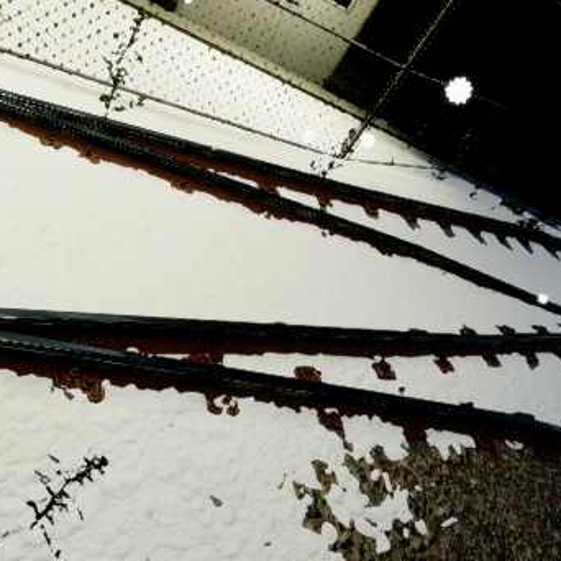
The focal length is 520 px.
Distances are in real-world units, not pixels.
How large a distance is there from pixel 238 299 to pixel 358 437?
1.19m

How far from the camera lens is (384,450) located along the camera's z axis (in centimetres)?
341

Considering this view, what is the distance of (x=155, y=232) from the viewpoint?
12.2 feet

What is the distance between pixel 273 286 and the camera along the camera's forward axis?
4.00 meters

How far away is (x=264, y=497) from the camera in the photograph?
2.72 metres

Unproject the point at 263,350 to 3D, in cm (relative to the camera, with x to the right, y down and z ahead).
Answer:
(-12, 44, 336)

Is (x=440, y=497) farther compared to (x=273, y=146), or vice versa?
(x=273, y=146)

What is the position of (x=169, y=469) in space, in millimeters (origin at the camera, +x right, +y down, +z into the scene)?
(-530, 897, 2511)

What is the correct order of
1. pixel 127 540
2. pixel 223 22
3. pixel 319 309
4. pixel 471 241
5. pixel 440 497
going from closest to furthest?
pixel 127 540 < pixel 440 497 < pixel 319 309 < pixel 471 241 < pixel 223 22

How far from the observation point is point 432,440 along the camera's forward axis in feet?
12.2

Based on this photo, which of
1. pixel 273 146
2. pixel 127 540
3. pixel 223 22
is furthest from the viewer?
pixel 223 22

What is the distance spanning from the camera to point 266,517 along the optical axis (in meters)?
2.65

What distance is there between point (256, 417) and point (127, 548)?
3.25 ft

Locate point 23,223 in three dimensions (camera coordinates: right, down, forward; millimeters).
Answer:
(-1555, -344, 3091)

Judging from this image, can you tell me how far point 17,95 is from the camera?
3666mm

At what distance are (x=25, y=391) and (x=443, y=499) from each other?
2.61m

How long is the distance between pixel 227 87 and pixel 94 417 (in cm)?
589

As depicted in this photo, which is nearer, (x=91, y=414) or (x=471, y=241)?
(x=91, y=414)

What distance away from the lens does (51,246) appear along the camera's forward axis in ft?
10.2

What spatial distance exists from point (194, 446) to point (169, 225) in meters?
1.80

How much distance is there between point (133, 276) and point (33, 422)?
3.90 feet

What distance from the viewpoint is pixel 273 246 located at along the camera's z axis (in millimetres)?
4404

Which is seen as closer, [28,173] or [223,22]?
[28,173]
